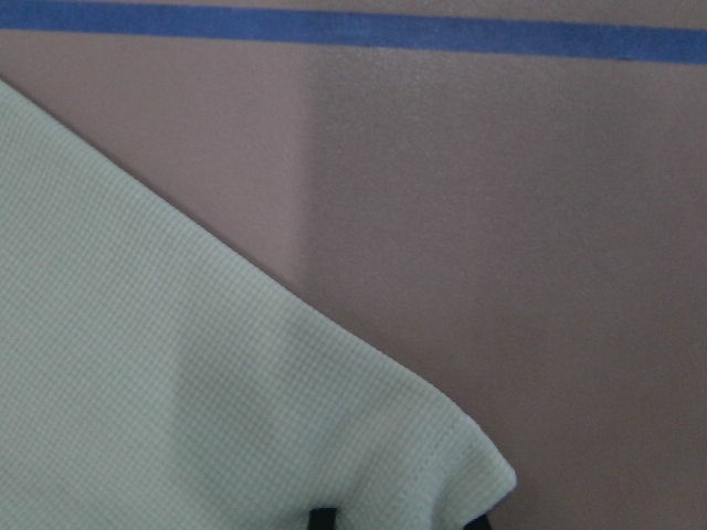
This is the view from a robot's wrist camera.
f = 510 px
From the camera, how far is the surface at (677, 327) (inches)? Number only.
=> 5.8
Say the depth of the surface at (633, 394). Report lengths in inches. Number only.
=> 5.8
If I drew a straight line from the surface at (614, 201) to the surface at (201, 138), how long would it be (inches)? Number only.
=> 4.9
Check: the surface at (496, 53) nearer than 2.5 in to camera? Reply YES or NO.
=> NO.
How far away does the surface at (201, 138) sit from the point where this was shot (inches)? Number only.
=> 6.2
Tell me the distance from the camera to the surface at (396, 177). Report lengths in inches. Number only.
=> 6.1
